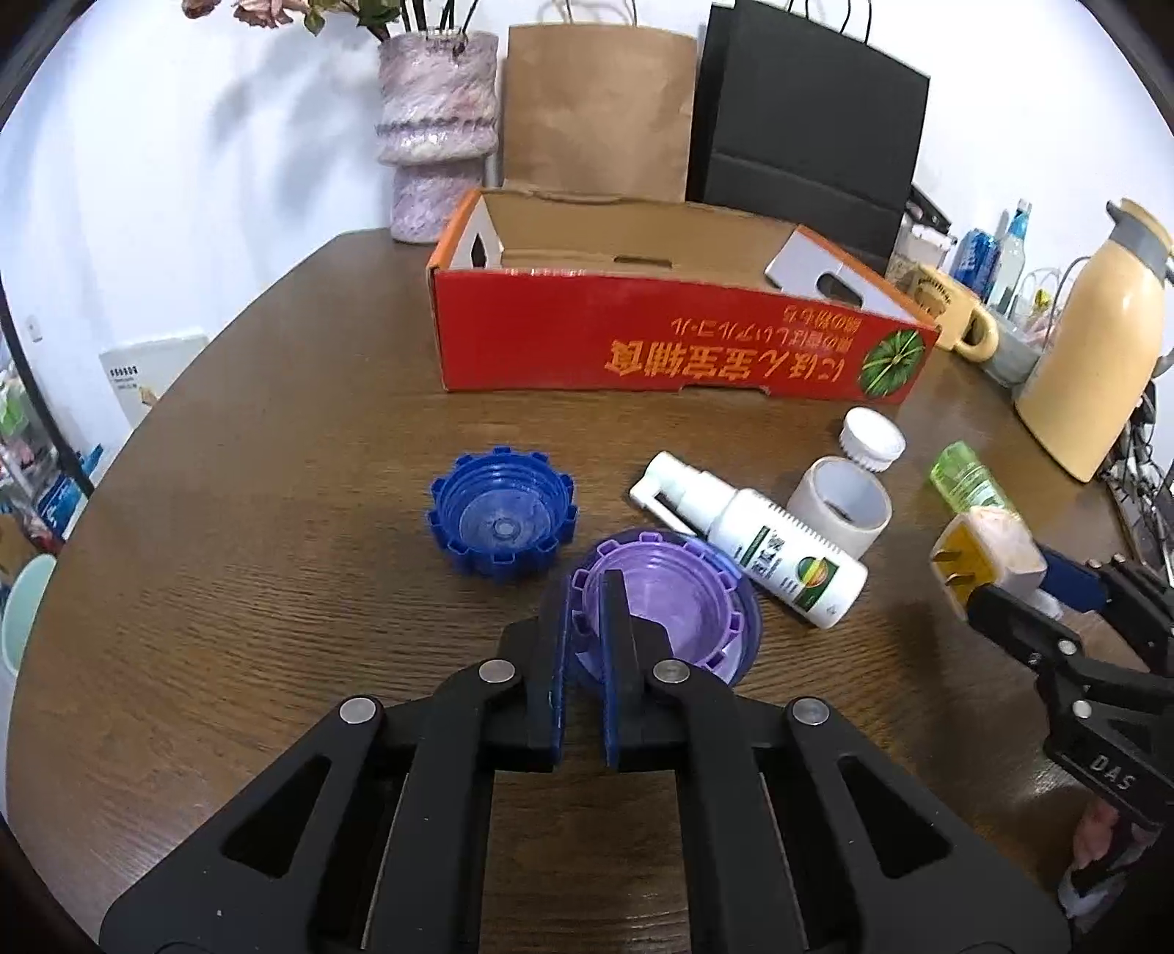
Operator: Which side of the vase needs a block so the purple lid seen at (674,588) can't slide sideways into it, right or left, from the camera's view?
Robot: Right.
Operator: Starting at the camera, which would the arm touch after the longer straight move, the vase or the blue lid seen at (503,514)?
Robot: The vase.
Operator: For a time-of-flight sensor at the lens, would the vase or the purple lid seen at (674,588) return its echo later? Answer the vase or the purple lid seen at (674,588).
Robot: The vase.
Operator: If fog creeps into the image from the top edge, which of the purple lid seen at (674,588) or the vase is swallowed first?
Robot: The vase.
Operator: In a horizontally flipped copy of this image, which side of the purple lid seen at (674,588) would the vase be on, left or right?
Robot: Right.
